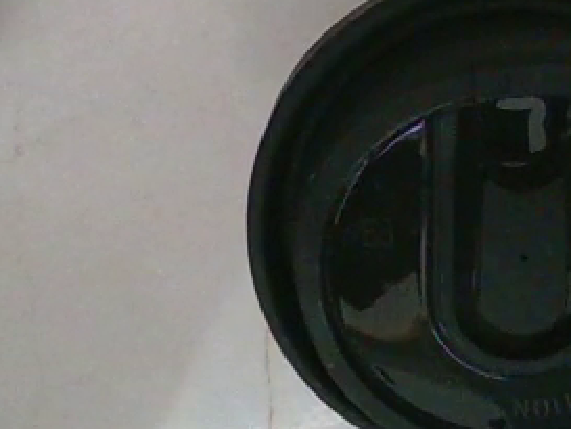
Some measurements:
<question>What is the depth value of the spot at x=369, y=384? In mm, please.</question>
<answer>136 millimetres</answer>
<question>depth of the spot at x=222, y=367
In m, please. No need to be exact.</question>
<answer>0.28 metres</answer>
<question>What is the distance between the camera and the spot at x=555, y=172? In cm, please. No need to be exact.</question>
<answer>12 centimetres</answer>
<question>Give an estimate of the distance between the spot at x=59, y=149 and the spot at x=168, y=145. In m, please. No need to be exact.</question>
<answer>0.03 metres</answer>
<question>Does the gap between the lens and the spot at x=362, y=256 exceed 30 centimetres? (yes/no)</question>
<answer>no</answer>
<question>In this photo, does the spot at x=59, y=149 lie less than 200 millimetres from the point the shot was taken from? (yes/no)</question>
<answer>no</answer>
